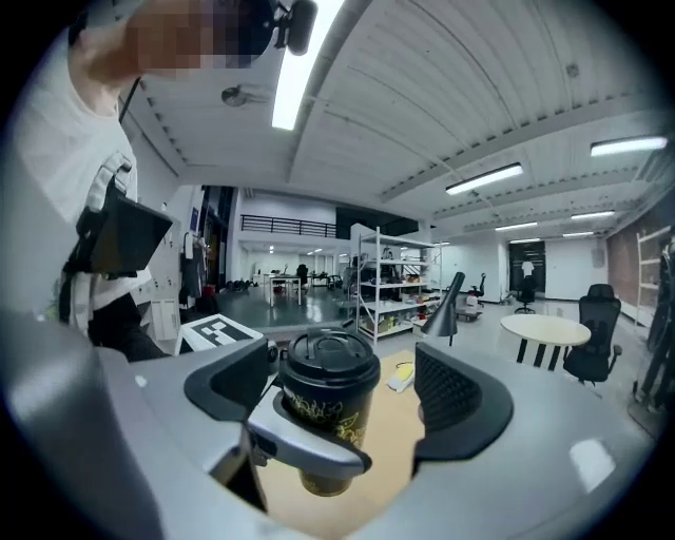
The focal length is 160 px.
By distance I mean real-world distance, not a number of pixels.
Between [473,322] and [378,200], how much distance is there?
3481 mm

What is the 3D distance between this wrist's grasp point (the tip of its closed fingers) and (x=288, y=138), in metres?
2.255

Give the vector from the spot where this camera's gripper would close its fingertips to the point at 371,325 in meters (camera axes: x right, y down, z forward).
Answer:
(0.527, 0.944, 2.504)

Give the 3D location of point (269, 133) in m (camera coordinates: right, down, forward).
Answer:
(-0.839, -1.563, 1.435)

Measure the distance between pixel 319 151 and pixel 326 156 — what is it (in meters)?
0.144

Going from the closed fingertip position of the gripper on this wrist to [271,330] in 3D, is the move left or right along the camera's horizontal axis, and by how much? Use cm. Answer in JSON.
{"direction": "left", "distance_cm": 119.5}

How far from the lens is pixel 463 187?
176.0 centimetres

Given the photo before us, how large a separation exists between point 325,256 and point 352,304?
3.036m

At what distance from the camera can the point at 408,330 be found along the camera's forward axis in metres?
2.830

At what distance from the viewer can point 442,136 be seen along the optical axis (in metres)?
1.340

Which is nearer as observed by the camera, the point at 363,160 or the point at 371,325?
the point at 363,160

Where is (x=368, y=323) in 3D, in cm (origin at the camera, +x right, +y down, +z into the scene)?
(47.9, 98.8, 269.5)

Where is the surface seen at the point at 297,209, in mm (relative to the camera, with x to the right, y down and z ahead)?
(-1476, -1971, 5118)

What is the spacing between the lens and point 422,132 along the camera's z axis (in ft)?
4.434

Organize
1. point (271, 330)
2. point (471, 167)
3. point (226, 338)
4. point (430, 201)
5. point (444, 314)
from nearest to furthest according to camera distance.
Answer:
point (226, 338) → point (444, 314) → point (471, 167) → point (271, 330) → point (430, 201)

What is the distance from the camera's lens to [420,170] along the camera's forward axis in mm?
2084

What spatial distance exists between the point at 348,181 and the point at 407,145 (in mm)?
1247

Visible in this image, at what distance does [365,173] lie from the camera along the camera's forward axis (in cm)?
233.8

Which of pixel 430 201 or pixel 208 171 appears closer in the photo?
pixel 208 171

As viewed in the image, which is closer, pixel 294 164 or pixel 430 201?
pixel 294 164

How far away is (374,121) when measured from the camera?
4.292 ft

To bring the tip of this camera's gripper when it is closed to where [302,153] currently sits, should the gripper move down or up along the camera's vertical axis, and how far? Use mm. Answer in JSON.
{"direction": "up", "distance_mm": 1402}

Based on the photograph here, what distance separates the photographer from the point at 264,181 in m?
2.238

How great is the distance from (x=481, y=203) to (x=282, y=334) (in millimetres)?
4789

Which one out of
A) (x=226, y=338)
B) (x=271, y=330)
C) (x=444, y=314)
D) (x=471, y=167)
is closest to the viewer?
(x=226, y=338)

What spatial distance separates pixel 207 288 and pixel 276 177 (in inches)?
104.49

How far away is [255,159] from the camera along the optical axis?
74.91 inches
